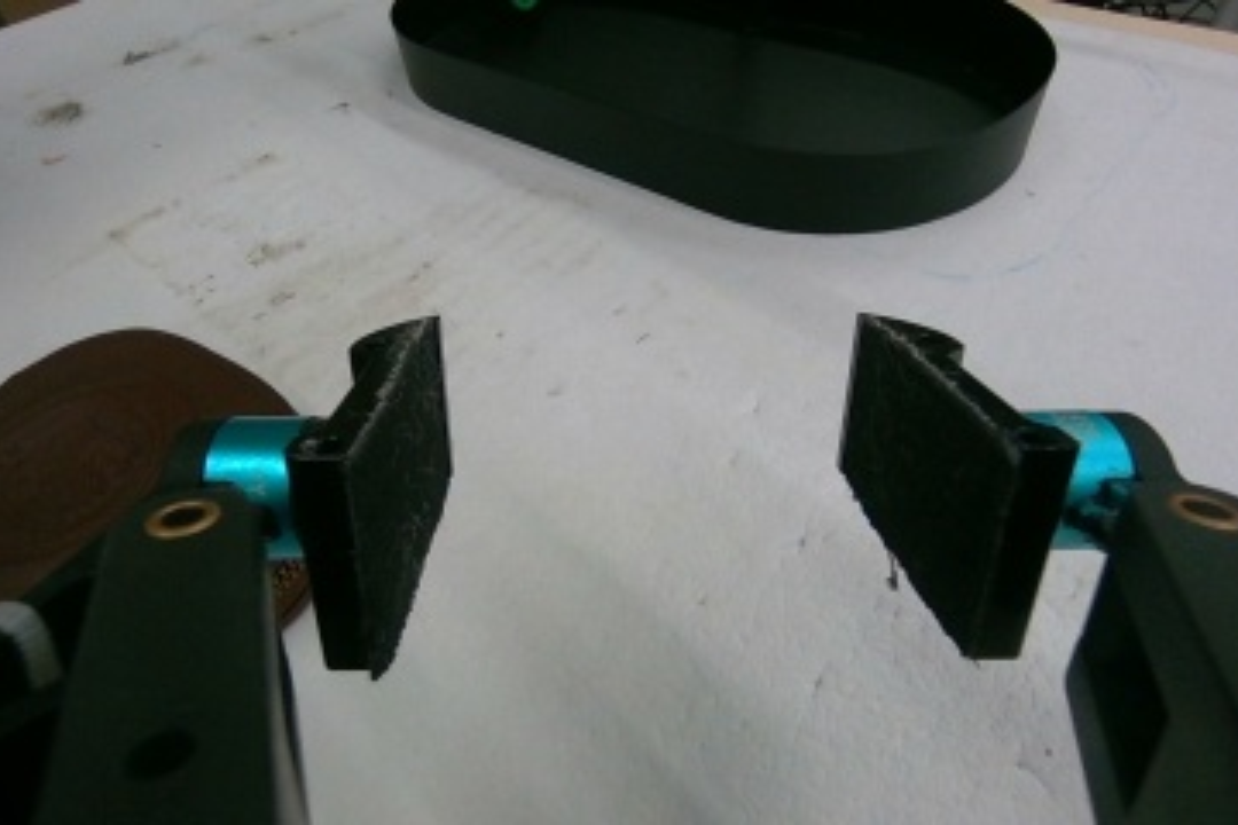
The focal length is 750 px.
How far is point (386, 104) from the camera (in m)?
0.351
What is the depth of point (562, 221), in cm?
27.0
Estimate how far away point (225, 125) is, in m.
0.353
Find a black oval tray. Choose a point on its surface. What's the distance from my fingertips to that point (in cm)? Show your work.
Where the fingertips would meet: pixel (645, 469), depth ≈ 11.2 cm
Black oval tray: pixel (827, 115), depth ≈ 30.0 cm
Forward = object depth − fingertip depth = 30.0 − 11.2 = 18.8 cm
Right of the fingertips ≈ 8.9 cm
Down from the fingertips ≈ -12.9 cm
Straight-line distance = √(forward² + right² + down²) = √(18.8² + 8.9² + (-12.9)²) = 24.5 cm
